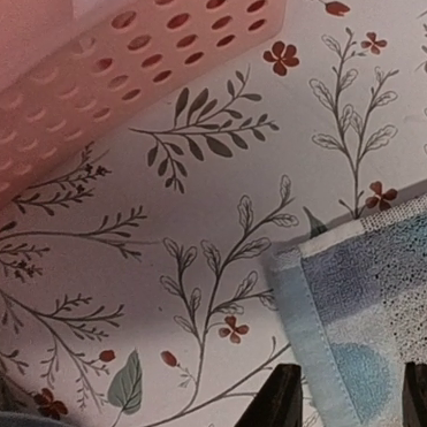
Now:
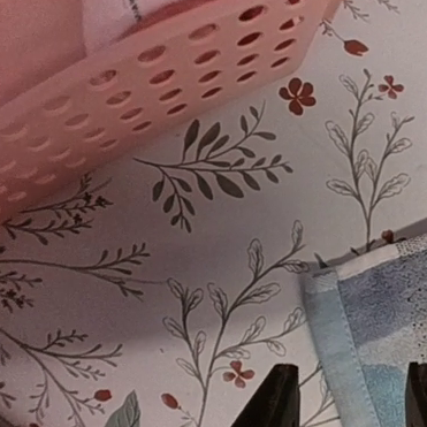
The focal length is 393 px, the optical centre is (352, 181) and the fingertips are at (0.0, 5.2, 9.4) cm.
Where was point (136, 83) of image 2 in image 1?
[115, 50]
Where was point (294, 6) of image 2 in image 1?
out of view
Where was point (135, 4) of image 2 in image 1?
out of view
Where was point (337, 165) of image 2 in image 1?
[323, 120]
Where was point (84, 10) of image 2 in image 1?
out of view
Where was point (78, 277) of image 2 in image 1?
[82, 243]
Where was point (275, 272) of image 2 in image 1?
[265, 226]
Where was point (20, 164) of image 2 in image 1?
[20, 135]
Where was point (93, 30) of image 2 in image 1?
[80, 9]
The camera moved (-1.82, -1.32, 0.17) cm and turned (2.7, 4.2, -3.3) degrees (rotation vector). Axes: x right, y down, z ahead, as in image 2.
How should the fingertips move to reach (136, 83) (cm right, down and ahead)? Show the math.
Same point in image 1: (115, 50)
Lens distortion: too large to triangulate
Estimated depth ≈ 9.9 cm
Right of the camera ≈ -6.2 cm
Down from the camera ≈ -2.8 cm
From the fingertips = (right, down, depth) - fingertips = (-6.2, -2.8, 9.9) - (0.0, 5.2, 9.4) = (-6.2, -8.0, 0.5) cm
Would the fingertips close on that exact spot? no
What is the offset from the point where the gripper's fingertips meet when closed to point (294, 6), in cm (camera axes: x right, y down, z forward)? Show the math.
Same point in image 1: out of view, so can't triangulate
Estimated depth ≈ 10.8 cm
Right of the camera ≈ -1.7 cm
Down from the camera ≈ -5.2 cm
From the fingertips = (right, down, depth) - fingertips = (-1.7, -5.2, 10.8) - (0.0, 5.2, 9.4) = (-1.7, -10.4, 1.4) cm
Would the fingertips close on that exact spot? no
